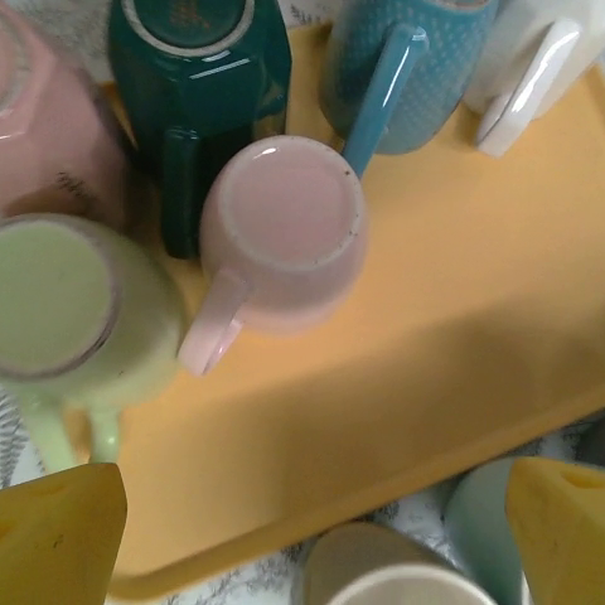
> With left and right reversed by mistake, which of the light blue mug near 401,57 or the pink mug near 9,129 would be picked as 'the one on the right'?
The pink mug.
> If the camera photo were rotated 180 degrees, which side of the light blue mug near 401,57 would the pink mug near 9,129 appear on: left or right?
Right.
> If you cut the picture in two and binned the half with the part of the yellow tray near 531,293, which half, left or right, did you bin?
Right.
